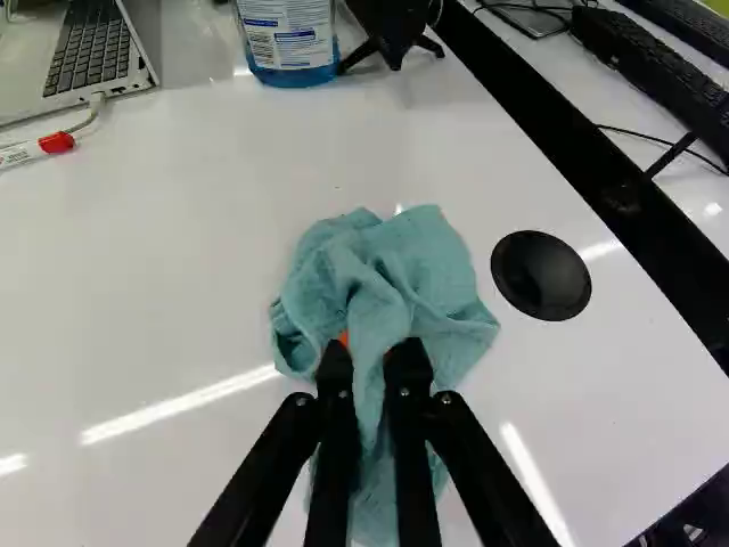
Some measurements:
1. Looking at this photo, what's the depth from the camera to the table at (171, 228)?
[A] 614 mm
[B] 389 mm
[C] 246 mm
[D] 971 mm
C
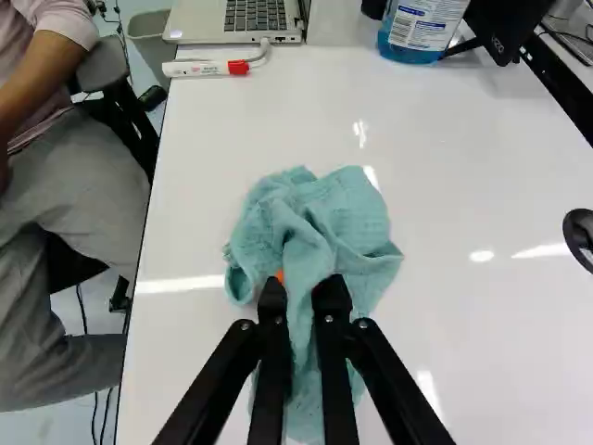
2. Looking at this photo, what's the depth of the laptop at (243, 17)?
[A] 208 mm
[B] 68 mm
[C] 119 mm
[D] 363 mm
D
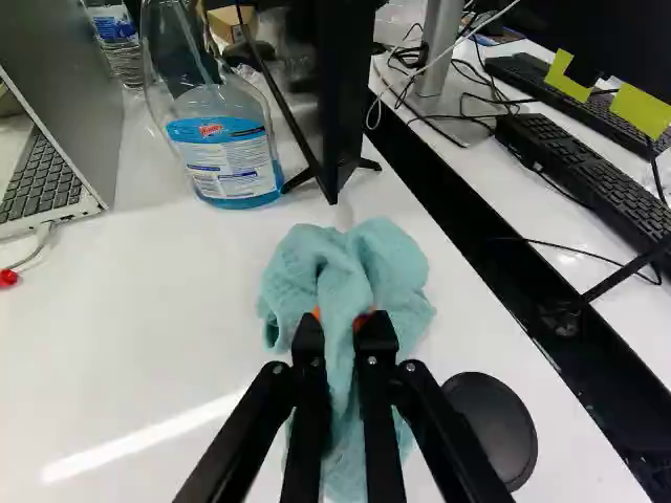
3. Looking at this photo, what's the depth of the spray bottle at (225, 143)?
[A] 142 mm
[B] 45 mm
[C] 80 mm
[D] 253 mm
D
